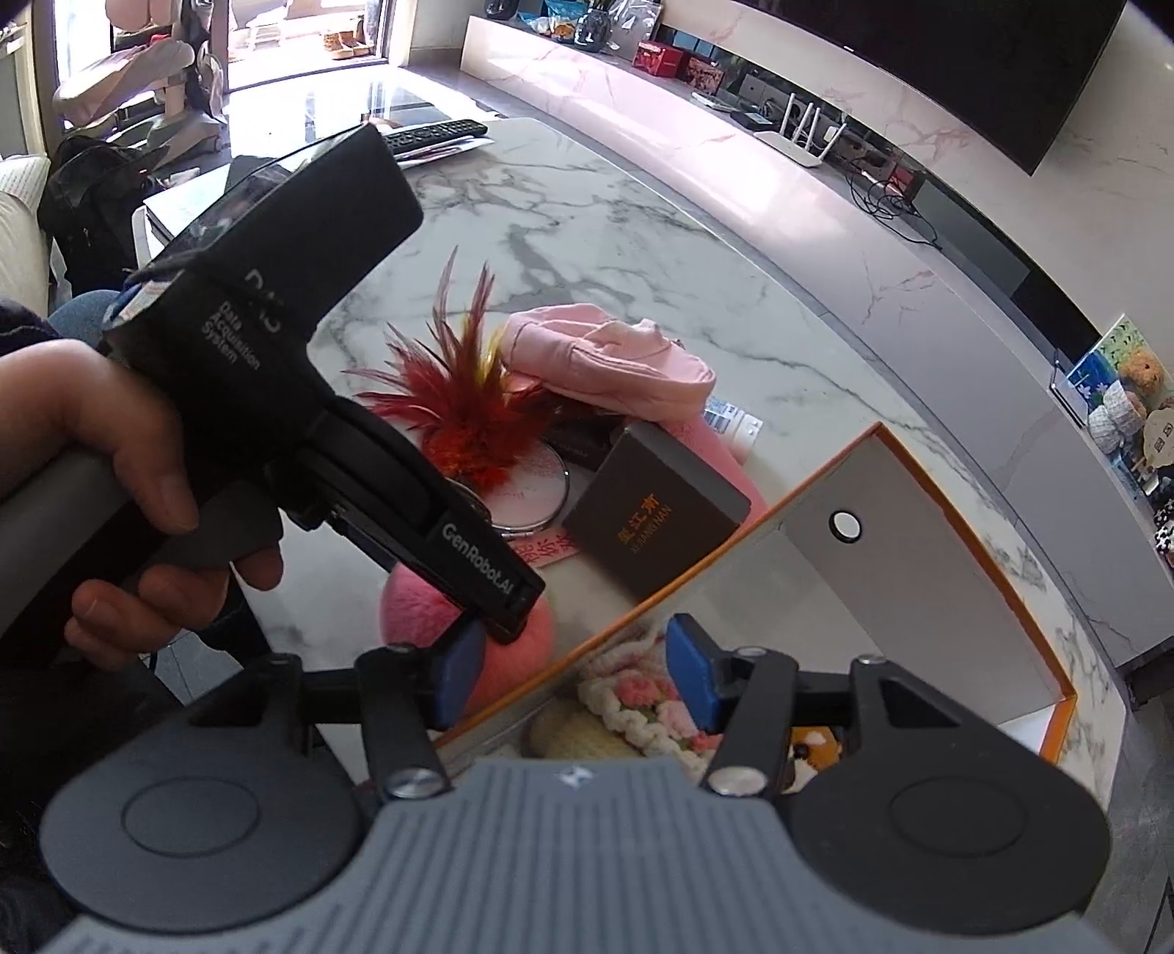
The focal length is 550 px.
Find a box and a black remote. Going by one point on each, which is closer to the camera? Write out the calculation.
Box: pixel (654, 511), depth ≈ 27.4 cm
Black remote: pixel (413, 140), depth ≈ 53.7 cm
Depths: 27.4 < 53.7
Answer: box
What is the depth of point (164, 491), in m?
0.099
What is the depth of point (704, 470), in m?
0.274
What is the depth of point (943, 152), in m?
1.050
